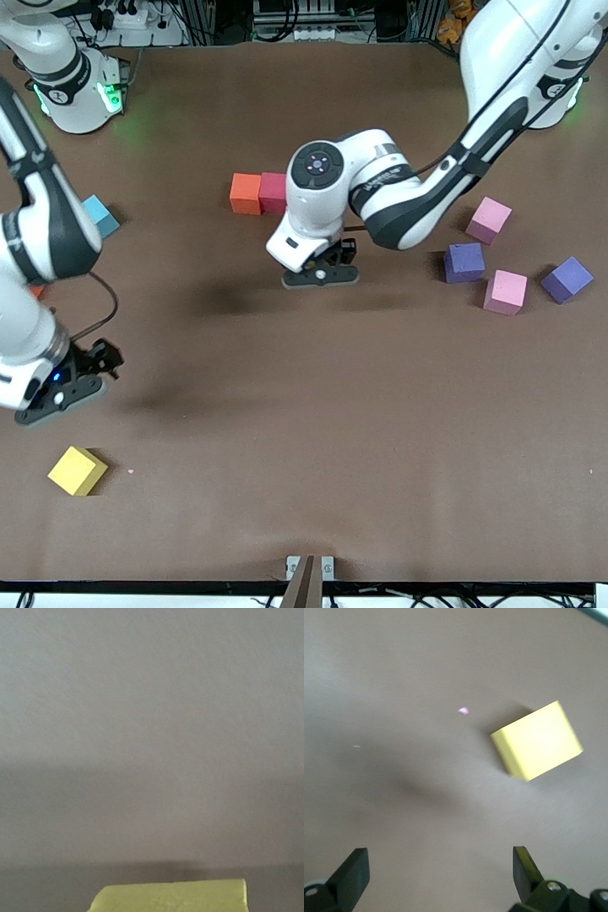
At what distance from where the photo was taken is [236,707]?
0.21 m

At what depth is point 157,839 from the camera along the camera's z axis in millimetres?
223

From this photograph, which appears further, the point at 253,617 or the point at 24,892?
the point at 24,892

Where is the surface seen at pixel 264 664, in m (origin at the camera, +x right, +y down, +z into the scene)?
(0.060, -0.050, 0.211)

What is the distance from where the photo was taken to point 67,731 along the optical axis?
0.735ft

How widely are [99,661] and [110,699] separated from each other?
20 millimetres

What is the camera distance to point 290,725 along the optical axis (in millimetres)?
211

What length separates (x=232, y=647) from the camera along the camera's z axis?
0.21 meters

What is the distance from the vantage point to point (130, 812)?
0.734 ft

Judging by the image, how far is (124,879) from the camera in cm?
22.7

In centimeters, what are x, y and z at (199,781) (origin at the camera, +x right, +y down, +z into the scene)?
(2.6, 1.2, 21.9)

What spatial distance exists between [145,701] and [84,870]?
10.2cm

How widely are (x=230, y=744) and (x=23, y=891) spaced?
0.15 metres

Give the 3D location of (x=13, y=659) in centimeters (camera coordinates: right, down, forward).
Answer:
(-7.3, -5.2, 22.4)

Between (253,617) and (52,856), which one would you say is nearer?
(253,617)

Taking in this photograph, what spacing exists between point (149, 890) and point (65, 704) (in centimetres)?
11.6

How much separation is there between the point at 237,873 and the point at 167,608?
14.9 centimetres

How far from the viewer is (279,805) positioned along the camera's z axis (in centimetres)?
21.5

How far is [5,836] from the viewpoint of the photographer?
233 millimetres

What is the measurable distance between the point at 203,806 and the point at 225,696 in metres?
0.06
